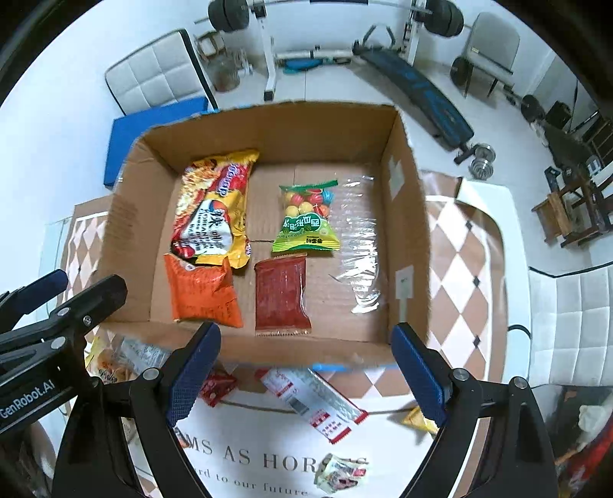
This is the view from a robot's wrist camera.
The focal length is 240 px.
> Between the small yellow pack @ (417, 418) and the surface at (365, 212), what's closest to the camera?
The small yellow pack @ (417, 418)
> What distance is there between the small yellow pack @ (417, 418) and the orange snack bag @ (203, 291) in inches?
10.9 in
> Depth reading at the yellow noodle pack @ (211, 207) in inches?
10.1 in
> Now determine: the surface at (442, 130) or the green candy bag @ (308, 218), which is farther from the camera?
The surface at (442, 130)
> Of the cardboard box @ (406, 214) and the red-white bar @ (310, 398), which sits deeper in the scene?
The red-white bar
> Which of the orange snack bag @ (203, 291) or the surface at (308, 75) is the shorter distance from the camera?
The orange snack bag @ (203, 291)
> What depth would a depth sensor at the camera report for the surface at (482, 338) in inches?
9.4 in
